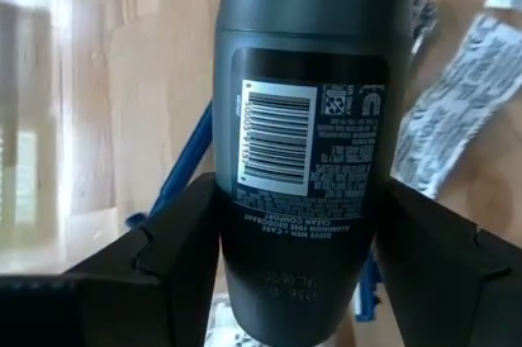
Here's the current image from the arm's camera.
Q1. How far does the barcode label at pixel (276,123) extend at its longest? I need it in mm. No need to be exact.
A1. 22 millimeters

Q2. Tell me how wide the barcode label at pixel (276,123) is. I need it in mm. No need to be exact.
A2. 15 millimeters

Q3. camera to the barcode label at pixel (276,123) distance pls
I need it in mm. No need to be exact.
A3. 82 millimeters

